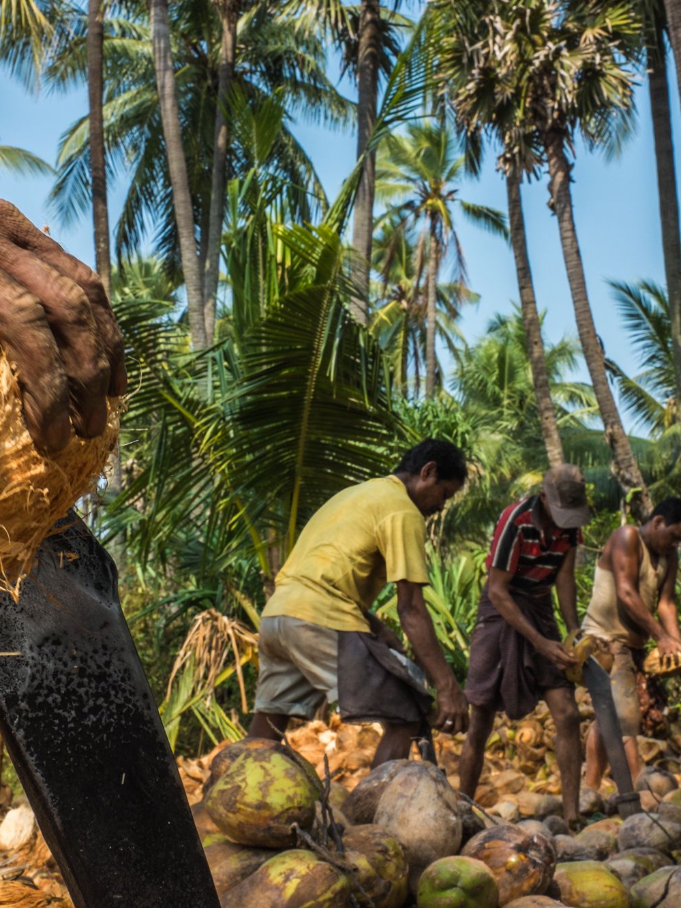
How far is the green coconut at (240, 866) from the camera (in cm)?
248.0
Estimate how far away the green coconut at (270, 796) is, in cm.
249.2
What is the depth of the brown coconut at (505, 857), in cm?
265.4
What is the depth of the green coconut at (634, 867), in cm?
320.3
